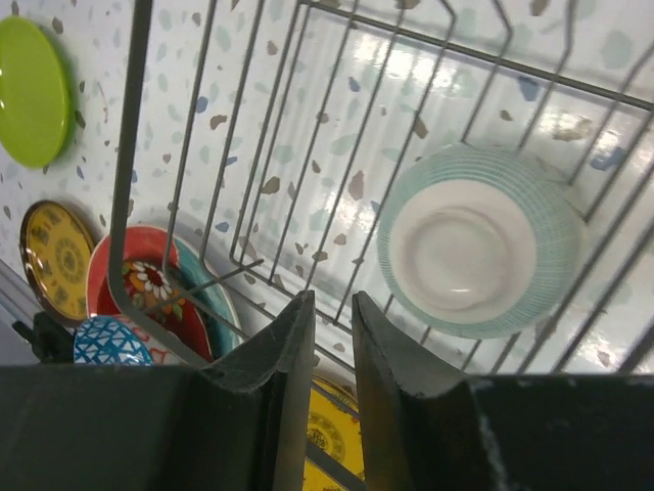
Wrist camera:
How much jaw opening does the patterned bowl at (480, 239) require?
It measures about 0.098 m.
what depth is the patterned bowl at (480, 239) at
Roughly 0.178 m from the viewpoint.
